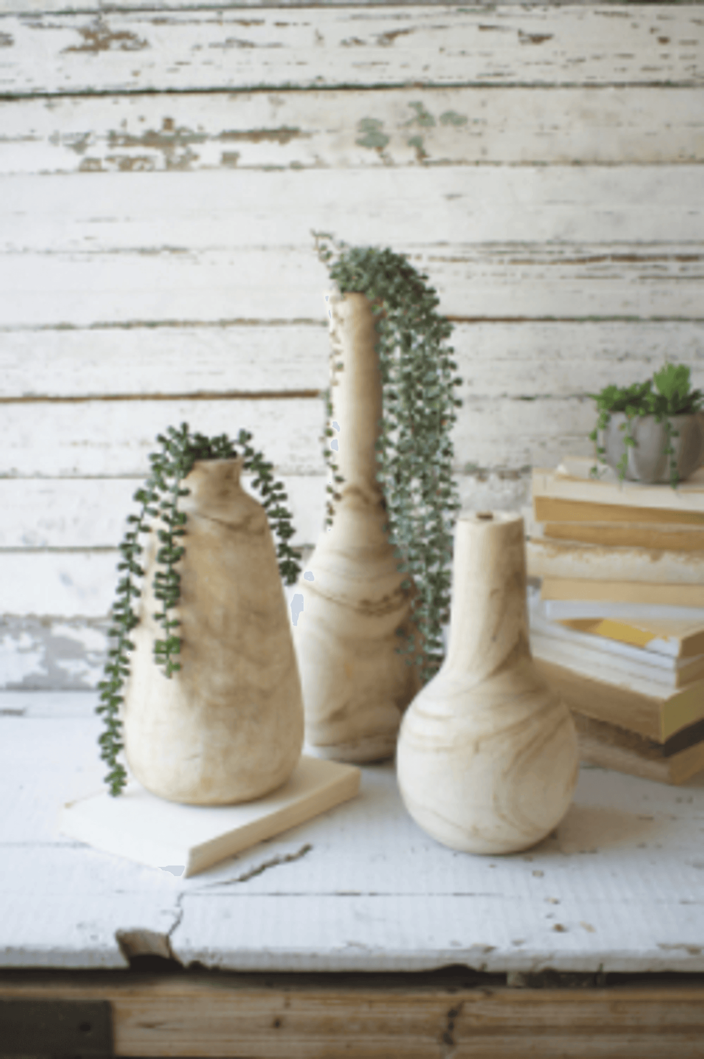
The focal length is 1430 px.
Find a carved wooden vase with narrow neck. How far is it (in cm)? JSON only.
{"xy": [353, 573], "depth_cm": 124.9}
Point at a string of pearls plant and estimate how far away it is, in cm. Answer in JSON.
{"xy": [408, 429], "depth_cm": 122.9}
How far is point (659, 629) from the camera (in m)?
1.237
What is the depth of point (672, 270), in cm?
141.7
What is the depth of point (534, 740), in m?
1.095
